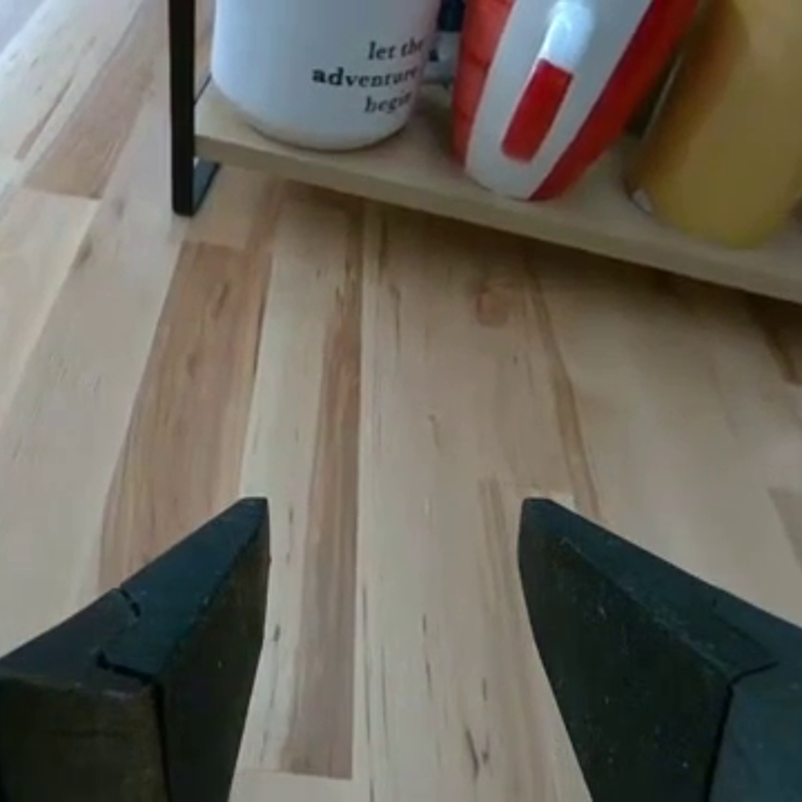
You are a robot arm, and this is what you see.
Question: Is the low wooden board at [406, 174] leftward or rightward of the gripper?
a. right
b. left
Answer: a. right

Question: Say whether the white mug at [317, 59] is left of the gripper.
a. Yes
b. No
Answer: a. Yes

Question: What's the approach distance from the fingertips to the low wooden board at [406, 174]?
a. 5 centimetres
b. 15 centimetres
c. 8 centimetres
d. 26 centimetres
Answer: d. 26 centimetres

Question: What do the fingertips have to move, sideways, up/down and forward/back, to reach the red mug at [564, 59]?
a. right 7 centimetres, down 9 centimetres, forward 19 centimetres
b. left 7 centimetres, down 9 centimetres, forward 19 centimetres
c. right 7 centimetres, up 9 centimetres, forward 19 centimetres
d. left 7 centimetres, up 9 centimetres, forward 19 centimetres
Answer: c. right 7 centimetres, up 9 centimetres, forward 19 centimetres

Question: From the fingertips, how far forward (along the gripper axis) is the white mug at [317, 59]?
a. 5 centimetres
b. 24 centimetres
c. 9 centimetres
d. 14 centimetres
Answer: b. 24 centimetres

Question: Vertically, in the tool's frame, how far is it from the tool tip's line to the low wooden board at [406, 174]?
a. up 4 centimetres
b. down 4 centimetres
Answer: a. up 4 centimetres

